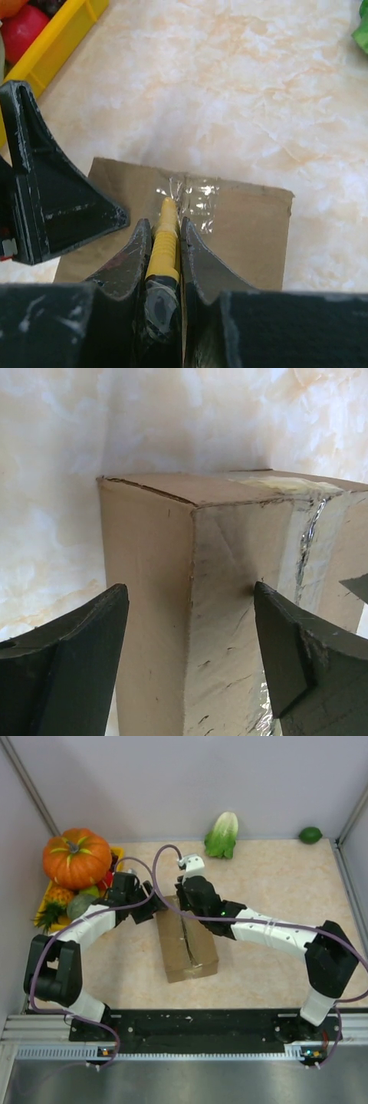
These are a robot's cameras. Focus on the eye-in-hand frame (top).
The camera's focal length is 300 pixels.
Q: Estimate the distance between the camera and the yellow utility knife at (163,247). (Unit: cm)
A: Seen from the camera, the yellow utility knife at (163,247) lies at a depth of 10.5 centimetres.
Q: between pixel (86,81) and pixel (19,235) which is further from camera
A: Given pixel (86,81) and pixel (19,235), the farther one from the lens is pixel (86,81).
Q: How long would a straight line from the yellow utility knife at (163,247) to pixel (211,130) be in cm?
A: Going straight from the yellow utility knife at (163,247) to pixel (211,130) covers 27.8 centimetres.
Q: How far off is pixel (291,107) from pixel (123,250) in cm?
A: Pixel (123,250) and pixel (291,107) are 32.6 centimetres apart.
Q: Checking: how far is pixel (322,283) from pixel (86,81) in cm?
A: The actual distance between pixel (322,283) and pixel (86,81) is close to 37.6 centimetres.
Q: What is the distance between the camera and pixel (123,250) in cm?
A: The distance between the lens and pixel (123,250) is 10.3 centimetres.
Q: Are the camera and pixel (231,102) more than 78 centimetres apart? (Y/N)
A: N
